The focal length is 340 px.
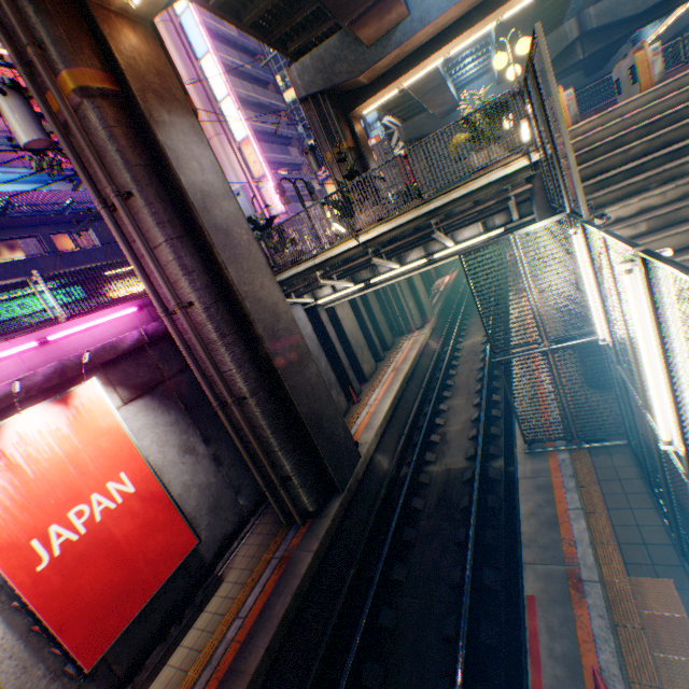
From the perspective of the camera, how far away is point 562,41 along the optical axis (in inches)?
1134

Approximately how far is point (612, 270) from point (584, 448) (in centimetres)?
516

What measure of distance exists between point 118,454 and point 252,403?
9.43ft

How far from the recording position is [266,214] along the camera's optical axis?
32.1 meters

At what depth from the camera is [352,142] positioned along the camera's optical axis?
739 inches

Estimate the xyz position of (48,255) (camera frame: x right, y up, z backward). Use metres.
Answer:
(-13.79, 4.15, -16.08)

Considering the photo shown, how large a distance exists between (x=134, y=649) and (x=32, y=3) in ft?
41.4

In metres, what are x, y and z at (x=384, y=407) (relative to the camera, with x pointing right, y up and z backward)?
(1.56, -2.44, -13.35)

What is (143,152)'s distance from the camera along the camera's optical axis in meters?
7.46

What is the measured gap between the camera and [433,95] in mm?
26328

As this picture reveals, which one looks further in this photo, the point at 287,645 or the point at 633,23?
the point at 633,23

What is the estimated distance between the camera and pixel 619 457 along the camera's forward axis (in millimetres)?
6926

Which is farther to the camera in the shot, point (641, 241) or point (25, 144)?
point (25, 144)

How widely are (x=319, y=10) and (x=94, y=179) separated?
13.6m

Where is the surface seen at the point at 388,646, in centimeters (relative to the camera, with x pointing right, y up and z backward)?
(85, -588, -670)

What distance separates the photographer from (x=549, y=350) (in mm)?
6938

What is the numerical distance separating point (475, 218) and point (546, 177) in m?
2.01

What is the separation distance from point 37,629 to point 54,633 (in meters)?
0.64

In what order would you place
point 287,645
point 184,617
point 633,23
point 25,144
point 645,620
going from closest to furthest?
point 645,620 → point 287,645 → point 184,617 → point 25,144 → point 633,23

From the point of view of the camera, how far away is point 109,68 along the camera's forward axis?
7.21 meters

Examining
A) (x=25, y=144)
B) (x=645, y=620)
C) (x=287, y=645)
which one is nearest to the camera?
(x=645, y=620)

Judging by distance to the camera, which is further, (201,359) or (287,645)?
(201,359)

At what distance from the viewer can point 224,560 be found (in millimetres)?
8953
